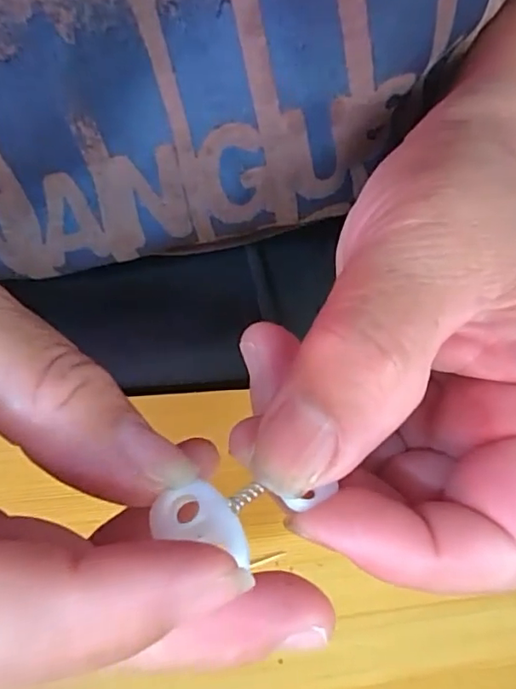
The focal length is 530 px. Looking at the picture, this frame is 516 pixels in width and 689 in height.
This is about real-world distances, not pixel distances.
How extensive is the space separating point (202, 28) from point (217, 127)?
0.02m

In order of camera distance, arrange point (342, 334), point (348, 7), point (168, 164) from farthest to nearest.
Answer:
1. point (168, 164)
2. point (348, 7)
3. point (342, 334)

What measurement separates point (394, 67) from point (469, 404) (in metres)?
0.10

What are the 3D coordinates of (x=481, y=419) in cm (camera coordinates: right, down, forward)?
(4.6, 1.5, 10.4)

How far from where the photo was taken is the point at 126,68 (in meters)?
0.16

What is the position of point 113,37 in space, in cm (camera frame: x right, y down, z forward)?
(-3.6, -7.8, 15.1)

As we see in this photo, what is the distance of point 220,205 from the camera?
172 mm

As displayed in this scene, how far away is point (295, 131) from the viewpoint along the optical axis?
16.3cm

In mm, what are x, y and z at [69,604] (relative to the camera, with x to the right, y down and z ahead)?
(-23, 32, 64)

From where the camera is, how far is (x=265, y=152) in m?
0.17

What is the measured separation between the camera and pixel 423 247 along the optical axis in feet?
0.32

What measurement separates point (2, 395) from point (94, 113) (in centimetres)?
9.7

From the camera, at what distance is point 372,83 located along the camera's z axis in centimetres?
15.8

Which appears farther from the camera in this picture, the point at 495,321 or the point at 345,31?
the point at 345,31

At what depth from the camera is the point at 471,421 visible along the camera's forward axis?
106mm

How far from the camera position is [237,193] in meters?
0.17

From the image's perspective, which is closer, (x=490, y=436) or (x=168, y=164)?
(x=490, y=436)

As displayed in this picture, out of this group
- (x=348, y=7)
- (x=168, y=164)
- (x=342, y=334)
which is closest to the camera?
(x=342, y=334)

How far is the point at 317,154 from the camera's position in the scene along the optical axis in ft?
0.55

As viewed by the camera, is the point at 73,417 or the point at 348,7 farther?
the point at 348,7

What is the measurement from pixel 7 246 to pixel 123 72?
0.07 m

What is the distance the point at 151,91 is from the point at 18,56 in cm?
3.3
